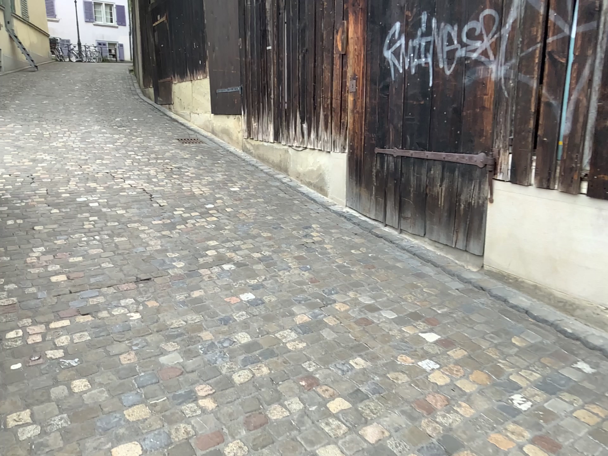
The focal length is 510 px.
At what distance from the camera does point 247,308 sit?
299 cm

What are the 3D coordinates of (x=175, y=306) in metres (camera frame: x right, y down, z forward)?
(-0.73, 0.46, 2.99)

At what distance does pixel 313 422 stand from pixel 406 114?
108 inches

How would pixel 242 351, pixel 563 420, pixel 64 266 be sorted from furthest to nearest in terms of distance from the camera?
pixel 64 266 > pixel 242 351 > pixel 563 420

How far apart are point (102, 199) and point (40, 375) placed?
2.96 metres

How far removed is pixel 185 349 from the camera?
2557 millimetres

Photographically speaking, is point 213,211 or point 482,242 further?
point 213,211

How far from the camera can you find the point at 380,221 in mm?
4629

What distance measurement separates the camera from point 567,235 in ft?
9.43

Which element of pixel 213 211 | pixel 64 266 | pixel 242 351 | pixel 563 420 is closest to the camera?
pixel 563 420

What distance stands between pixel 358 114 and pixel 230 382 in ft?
10.0

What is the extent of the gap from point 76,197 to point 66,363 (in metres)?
2.98

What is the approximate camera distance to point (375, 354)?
2.58 meters

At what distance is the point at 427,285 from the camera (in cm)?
341

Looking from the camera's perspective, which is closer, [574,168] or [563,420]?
[563,420]

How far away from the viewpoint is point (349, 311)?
9.90 ft

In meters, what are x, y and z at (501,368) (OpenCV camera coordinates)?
(0.99, 0.69, 2.48)

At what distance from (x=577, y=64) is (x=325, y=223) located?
2.49 m

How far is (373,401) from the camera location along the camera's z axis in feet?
7.27

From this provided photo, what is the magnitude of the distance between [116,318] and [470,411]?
1898mm

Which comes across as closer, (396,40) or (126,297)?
(126,297)

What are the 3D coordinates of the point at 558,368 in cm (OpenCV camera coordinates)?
(128, 69, 250)

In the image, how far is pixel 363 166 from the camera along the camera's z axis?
4707mm
